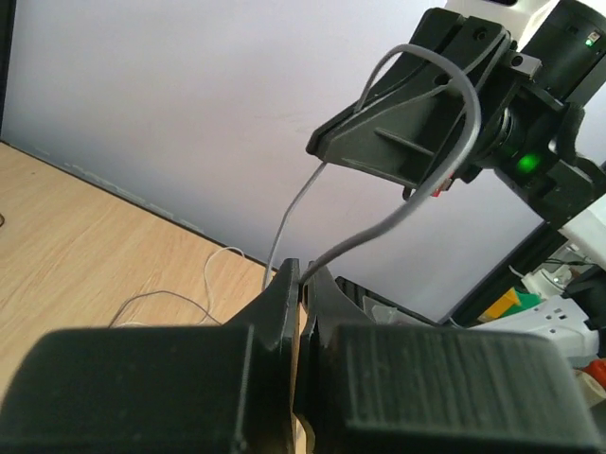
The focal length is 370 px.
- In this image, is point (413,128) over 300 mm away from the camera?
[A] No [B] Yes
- A
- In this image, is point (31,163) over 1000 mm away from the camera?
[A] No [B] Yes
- A
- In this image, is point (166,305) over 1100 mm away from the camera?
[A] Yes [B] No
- B
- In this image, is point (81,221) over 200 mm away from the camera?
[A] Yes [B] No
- A
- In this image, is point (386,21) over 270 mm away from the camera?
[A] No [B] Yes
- B
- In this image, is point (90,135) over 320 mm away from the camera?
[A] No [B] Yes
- B
